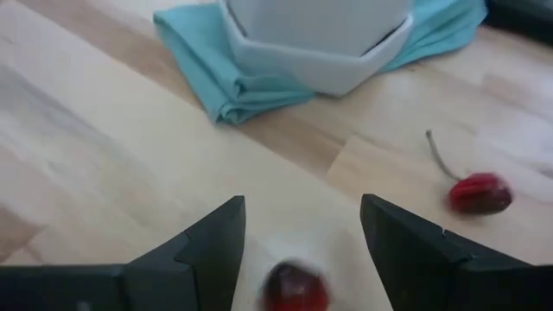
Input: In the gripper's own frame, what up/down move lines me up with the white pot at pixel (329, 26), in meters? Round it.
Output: Up: 0.07m
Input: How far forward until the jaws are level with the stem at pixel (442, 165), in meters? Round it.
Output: 0.05m
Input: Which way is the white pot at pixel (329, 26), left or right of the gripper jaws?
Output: Right
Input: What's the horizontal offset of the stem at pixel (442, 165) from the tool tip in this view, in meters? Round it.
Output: Right: 0.08m
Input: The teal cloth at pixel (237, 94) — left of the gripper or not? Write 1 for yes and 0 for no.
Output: 1
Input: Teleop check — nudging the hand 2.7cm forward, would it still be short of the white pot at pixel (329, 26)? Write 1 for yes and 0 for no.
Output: 1
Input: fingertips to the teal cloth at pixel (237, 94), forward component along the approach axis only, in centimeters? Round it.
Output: 5cm
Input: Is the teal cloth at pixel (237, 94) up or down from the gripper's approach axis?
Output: Up
